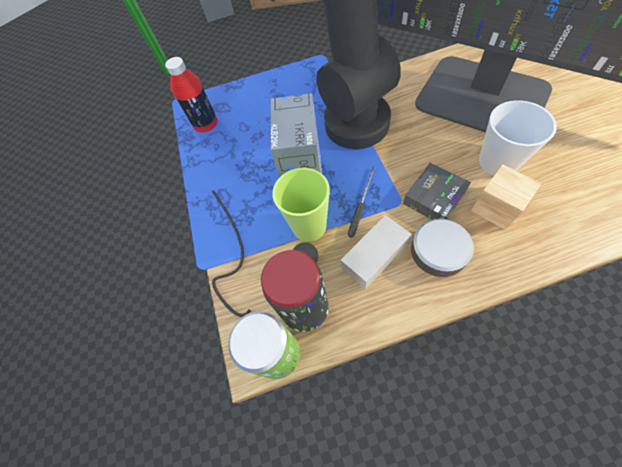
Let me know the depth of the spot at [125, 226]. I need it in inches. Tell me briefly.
Around 57.4 inches.
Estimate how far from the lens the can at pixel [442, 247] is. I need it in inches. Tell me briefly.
Somewhere near 19.0 inches.
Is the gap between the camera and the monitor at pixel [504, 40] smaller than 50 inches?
Yes.
